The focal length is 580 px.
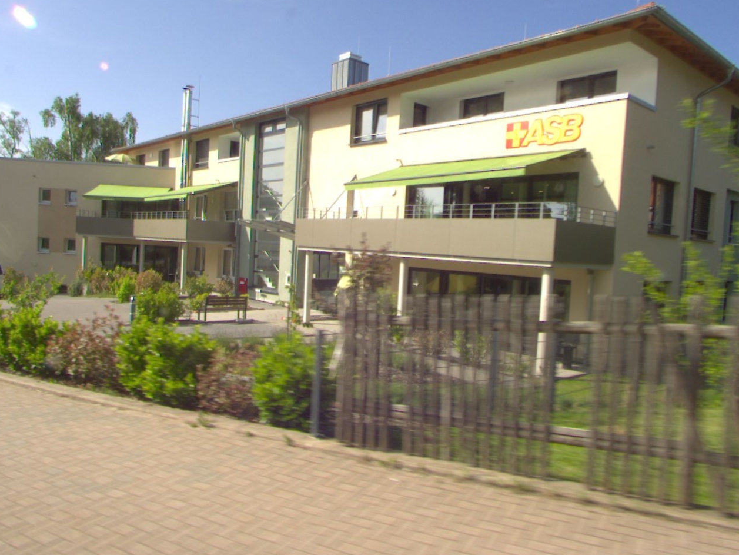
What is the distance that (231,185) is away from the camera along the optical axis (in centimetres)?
3032

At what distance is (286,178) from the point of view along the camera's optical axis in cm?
2615

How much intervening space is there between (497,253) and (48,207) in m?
31.0

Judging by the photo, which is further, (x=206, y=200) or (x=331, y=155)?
(x=206, y=200)

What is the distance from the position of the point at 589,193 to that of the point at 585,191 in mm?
138

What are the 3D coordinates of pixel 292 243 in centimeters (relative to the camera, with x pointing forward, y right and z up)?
(2558, -344, 146)

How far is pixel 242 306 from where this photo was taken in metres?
24.0

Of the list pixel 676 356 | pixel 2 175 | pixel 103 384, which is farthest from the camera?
pixel 2 175

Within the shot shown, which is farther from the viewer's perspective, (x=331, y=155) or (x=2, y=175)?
(x=2, y=175)

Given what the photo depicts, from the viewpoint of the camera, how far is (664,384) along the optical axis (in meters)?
14.4

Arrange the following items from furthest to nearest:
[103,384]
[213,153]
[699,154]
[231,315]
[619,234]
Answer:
1. [213,153]
2. [231,315]
3. [699,154]
4. [619,234]
5. [103,384]

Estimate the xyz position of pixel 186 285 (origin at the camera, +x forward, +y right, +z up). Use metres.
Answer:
(27.53, -8.84, -0.36)

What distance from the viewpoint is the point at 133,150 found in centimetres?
4092

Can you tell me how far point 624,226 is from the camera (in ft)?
51.4

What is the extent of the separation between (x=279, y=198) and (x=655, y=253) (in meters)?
18.9

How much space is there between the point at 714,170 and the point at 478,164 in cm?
839

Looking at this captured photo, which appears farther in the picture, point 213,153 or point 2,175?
point 2,175

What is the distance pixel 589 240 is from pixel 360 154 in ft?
35.8

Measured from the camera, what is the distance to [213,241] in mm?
28573

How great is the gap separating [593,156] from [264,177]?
18074 millimetres

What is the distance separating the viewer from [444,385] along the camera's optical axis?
1210 cm

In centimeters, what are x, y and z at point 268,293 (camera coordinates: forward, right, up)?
(2718, -482, -75)

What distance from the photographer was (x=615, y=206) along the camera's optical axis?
50.9ft
